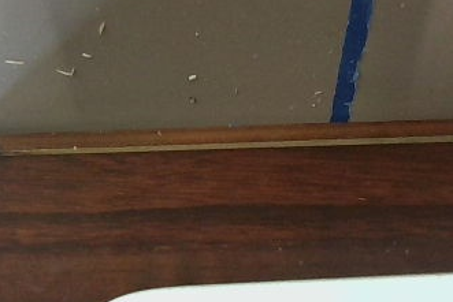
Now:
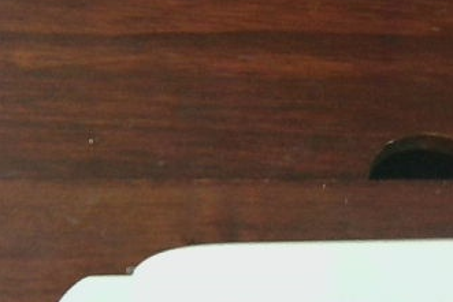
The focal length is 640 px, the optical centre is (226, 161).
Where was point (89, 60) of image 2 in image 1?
[80, 236]
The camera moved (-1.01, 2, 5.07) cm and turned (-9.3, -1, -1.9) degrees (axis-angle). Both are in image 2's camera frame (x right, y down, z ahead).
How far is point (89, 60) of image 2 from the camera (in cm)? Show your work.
Same point in image 1: (80, 236)
Lens distortion: small
With the camera's turn undone = (80, 236) rotated by (9.3, 1, 1.9) degrees = (92, 127)
Shift in y = 127 - 60 = 67 px
Pixels from centre = 127 - 161 = -34 px
Depth = (focal length × move down - pixels from centre × move ahead) / shift = (640 × 2 - (-34) × 5.07) / 67 = (1280 - (-172.38)) / 67 = 1452.38 / 67 = 21.7 cm
